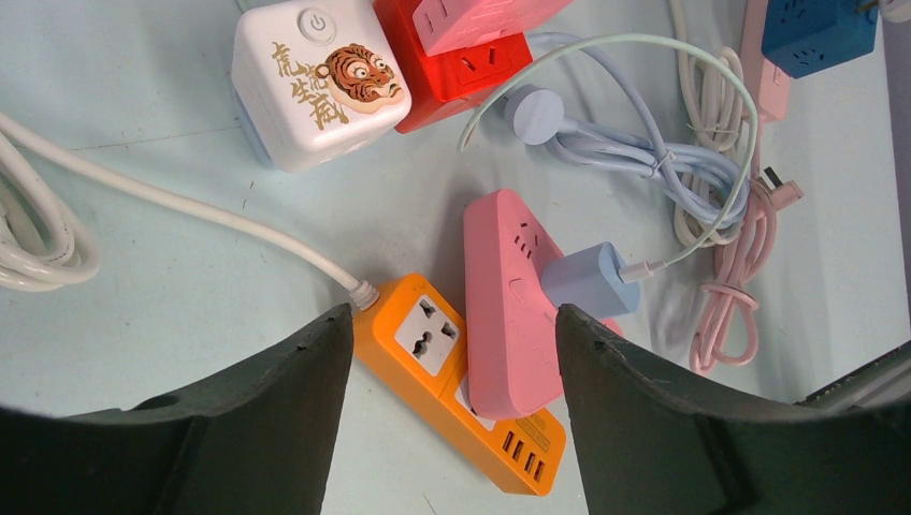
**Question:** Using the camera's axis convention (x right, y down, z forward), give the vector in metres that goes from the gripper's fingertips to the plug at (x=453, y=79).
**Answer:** (-0.001, -0.099, 0.058)

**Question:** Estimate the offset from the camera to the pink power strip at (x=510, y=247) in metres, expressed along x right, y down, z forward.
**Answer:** (0.031, -0.006, 0.274)

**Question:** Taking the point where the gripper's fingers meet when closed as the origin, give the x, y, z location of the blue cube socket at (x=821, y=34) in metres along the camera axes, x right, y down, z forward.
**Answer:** (0.301, -0.204, 0.229)

